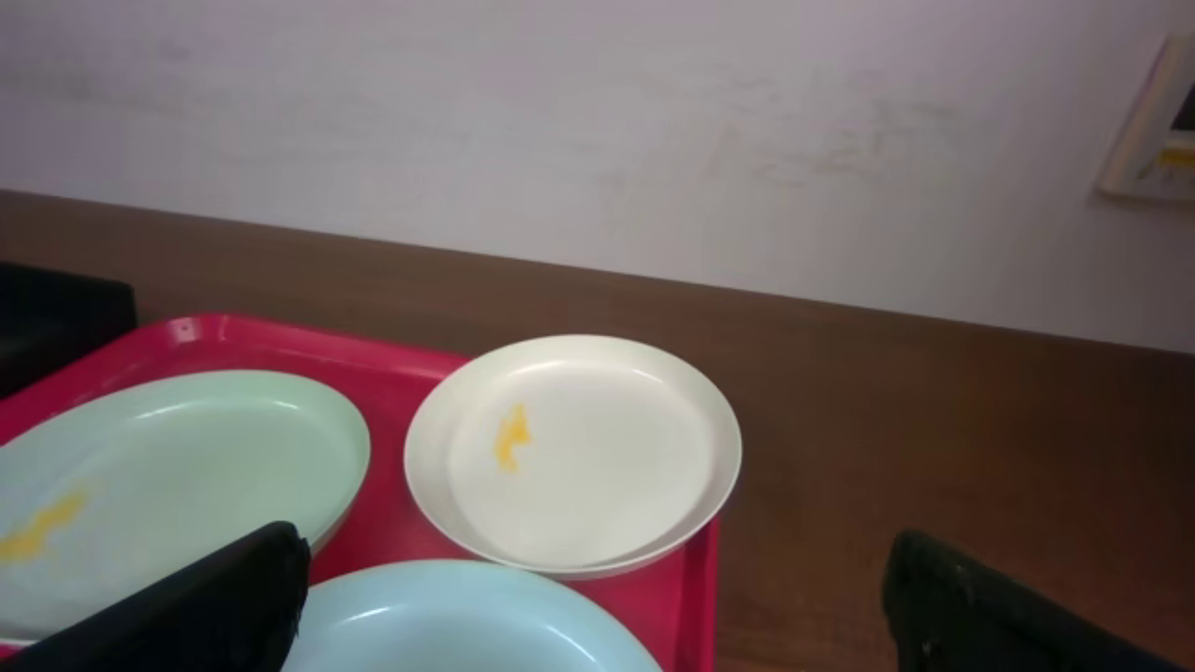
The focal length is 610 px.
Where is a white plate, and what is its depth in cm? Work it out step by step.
Pixel: (570, 497)
Edge pixels: (406, 457), (740, 457)
Span in pixels = 740 - 406 = 334 px
Real span: about 18.3 cm
Distance from the camera = focal length * real span / span in pixels = 610 * 18.3 / 334 = 33.4 cm
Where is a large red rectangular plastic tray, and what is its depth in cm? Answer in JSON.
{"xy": [383, 374], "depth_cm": 43.0}
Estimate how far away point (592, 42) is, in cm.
54.0
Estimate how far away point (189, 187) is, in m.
0.670
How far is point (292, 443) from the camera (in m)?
0.355
